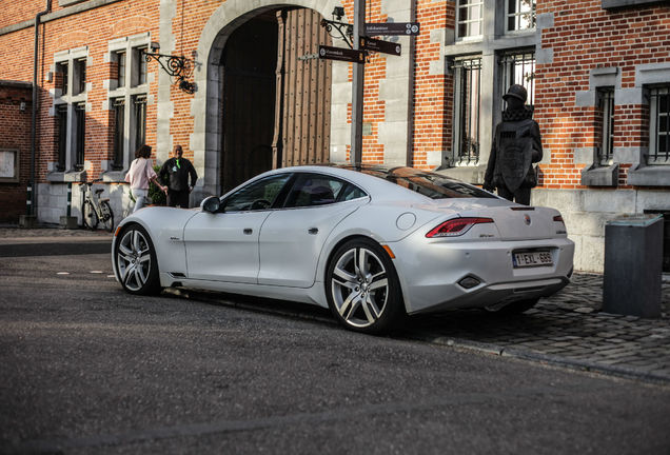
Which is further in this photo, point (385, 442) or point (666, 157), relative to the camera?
point (666, 157)

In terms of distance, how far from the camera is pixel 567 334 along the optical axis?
6992mm

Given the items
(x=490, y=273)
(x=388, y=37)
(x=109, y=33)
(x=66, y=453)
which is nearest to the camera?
(x=66, y=453)

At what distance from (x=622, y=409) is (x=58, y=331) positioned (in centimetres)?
396

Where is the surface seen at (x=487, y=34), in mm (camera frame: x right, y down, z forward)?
(2328, -2956, 13430)

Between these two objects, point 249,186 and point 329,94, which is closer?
point 249,186

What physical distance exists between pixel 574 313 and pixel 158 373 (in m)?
4.48

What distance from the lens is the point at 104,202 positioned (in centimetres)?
2156

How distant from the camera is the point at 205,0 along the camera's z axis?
741 inches

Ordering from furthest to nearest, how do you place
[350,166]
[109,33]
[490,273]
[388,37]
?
[109,33], [388,37], [350,166], [490,273]

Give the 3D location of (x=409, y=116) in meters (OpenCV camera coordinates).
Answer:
(1.22, -1.82, 14.38)

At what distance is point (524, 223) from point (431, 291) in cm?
99

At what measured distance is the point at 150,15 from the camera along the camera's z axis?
2064 centimetres

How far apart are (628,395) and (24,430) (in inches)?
125

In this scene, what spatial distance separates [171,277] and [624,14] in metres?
7.03

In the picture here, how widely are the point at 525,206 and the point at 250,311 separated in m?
2.67

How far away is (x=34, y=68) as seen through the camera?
25656 mm

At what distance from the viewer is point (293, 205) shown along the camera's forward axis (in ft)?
25.2

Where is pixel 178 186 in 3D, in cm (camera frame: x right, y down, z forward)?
(-291, -75, 1631)

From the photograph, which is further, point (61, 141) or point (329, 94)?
point (61, 141)

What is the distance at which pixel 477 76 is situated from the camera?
1393 cm

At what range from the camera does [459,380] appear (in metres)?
5.11

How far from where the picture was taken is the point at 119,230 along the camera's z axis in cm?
916
